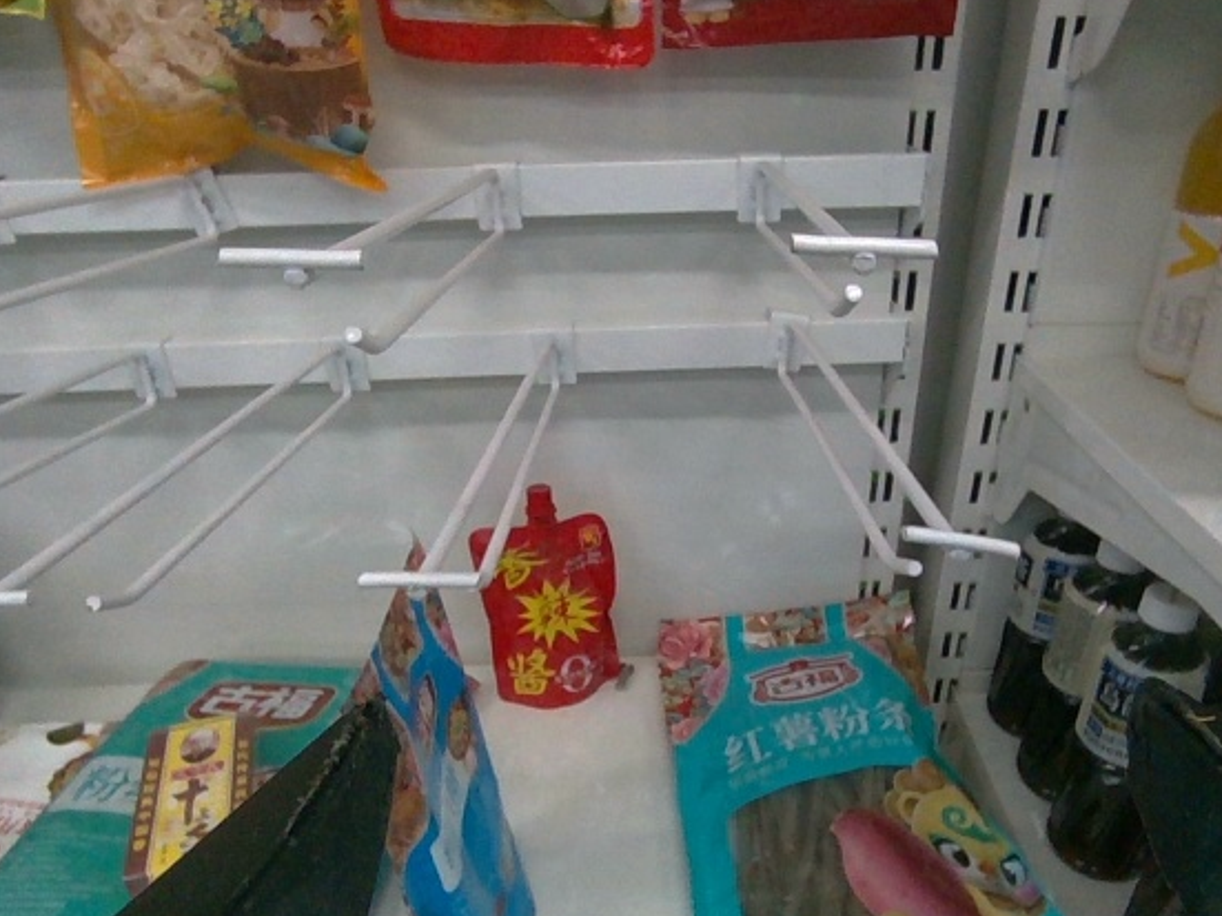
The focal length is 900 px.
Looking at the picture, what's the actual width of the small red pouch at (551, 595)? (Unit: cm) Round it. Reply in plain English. The small red pouch at (551, 595) is approximately 9cm in width.
